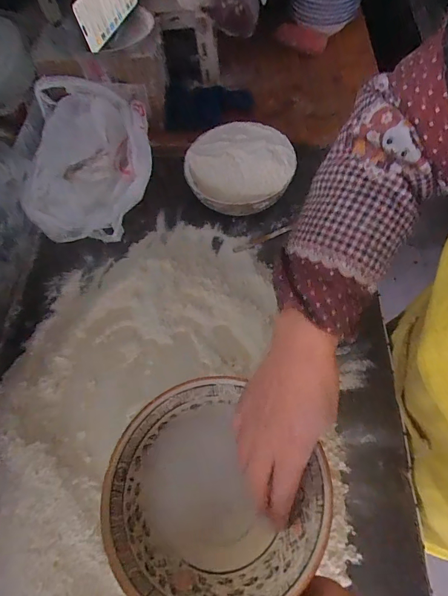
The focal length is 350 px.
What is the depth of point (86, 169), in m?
0.54
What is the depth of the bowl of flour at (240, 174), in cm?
61.4
